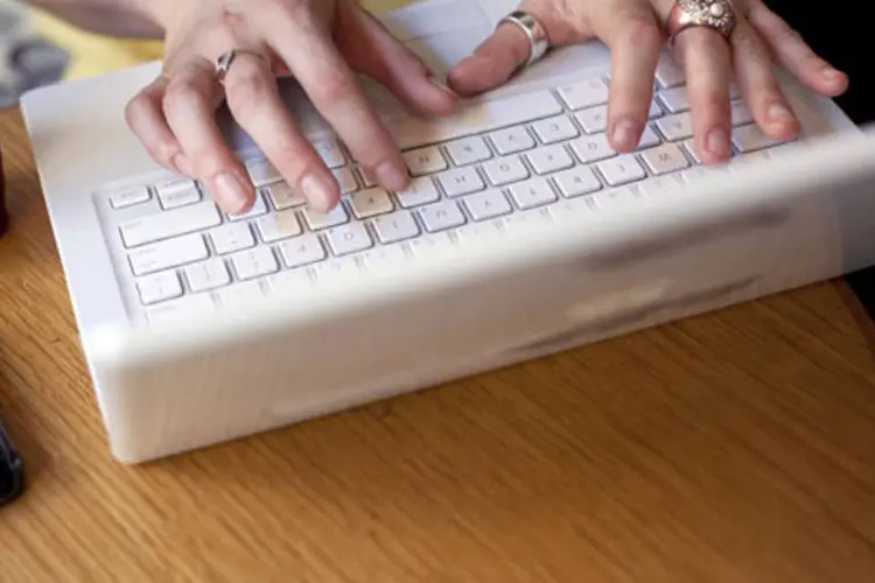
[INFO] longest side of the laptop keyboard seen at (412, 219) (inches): 10
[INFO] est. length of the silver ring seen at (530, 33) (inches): 1
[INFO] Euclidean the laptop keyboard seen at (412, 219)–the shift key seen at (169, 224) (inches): 4
